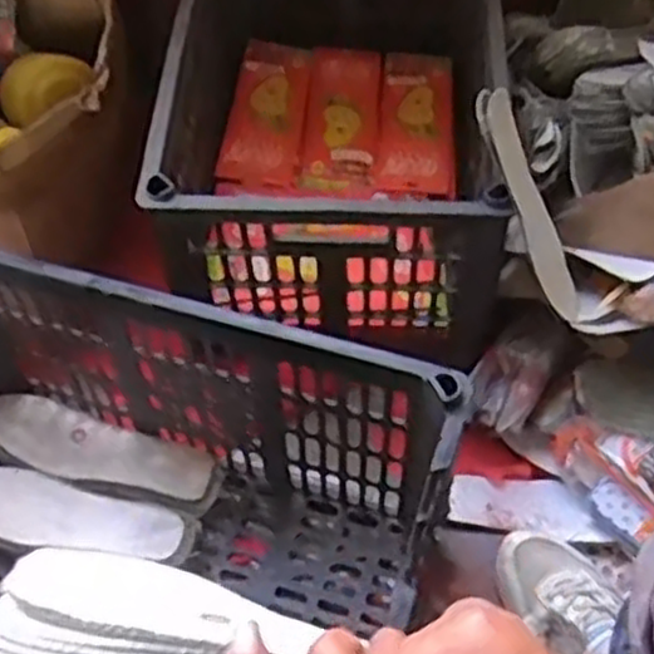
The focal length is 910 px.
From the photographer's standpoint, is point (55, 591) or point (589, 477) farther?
point (589, 477)

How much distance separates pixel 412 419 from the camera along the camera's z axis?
29.72 inches

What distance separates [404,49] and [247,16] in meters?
0.217

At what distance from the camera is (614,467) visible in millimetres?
863

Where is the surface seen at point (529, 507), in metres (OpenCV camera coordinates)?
(0.207, 0.185, 0.919)

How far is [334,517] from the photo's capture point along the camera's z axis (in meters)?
0.916

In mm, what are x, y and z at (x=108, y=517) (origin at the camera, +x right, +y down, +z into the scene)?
(-208, 182, 883)

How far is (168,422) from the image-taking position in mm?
903

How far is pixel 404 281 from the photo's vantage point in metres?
0.933

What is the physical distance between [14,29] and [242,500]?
24.58 inches

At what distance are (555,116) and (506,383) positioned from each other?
0.944 feet

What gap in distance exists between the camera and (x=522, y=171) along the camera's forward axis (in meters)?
0.801

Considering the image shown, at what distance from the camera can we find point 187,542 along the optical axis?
86.6 cm

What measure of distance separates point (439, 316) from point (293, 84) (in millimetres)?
414

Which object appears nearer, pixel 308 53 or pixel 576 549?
pixel 576 549

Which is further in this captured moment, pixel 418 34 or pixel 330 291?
pixel 418 34

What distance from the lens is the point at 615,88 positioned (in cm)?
90.7

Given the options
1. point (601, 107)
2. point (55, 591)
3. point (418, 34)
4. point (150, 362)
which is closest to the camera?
point (55, 591)

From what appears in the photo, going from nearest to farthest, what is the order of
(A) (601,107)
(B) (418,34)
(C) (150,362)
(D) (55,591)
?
(D) (55,591), (C) (150,362), (A) (601,107), (B) (418,34)

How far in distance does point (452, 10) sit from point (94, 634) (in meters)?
0.997

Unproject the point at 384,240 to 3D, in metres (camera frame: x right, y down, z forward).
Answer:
(0.054, -0.081, 0.852)

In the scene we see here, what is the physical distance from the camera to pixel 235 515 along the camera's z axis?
0.926 meters

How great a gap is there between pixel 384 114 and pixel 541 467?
0.505 m
